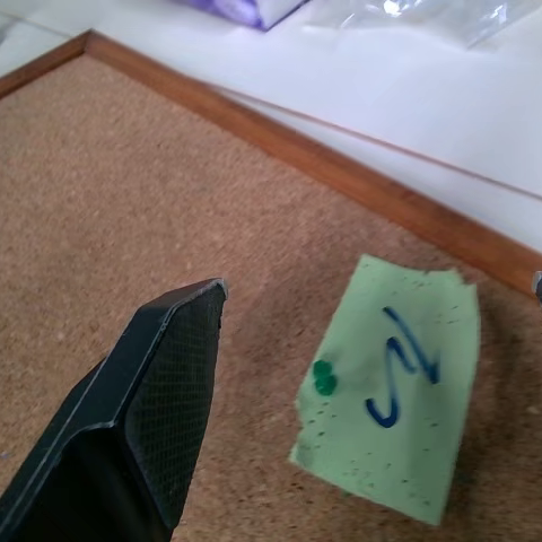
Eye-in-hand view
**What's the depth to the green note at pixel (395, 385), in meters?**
0.143 m

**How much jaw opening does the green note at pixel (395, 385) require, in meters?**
0.051 m

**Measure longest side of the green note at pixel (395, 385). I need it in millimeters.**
80 mm

